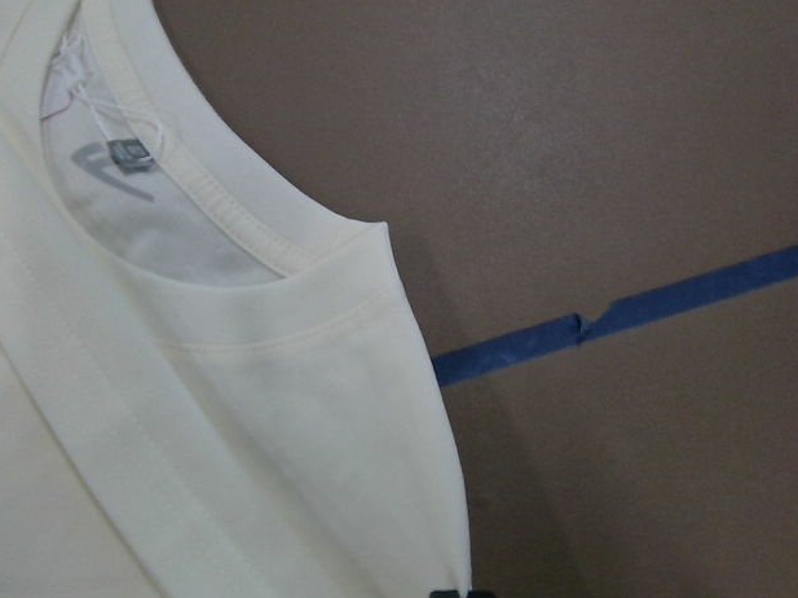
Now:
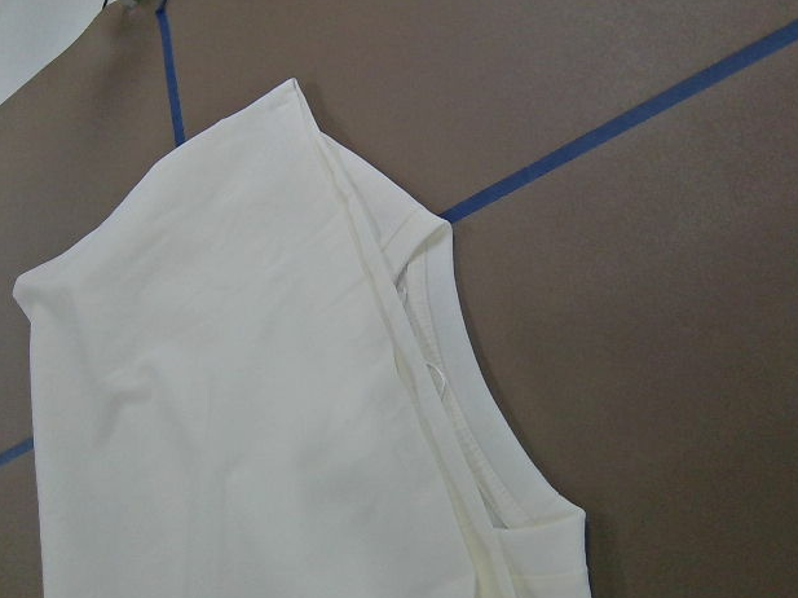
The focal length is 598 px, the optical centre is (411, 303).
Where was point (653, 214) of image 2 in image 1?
out of view
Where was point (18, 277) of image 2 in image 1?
out of view
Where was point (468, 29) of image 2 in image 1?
out of view
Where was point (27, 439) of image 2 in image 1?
out of view
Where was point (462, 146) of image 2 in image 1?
[757, 157]
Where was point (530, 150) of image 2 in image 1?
out of view
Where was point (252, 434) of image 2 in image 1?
out of view
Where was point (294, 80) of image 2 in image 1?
out of view
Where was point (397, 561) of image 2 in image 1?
out of view
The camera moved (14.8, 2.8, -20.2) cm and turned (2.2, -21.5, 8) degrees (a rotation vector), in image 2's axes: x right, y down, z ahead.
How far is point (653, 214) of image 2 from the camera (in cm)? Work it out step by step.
Match in image 1: out of view, so can't triangulate
Estimated depth ~ 29.0 cm
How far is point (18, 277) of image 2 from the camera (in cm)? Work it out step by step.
Match in image 1: out of view, so can't triangulate
Estimated depth ~ 51.7 cm
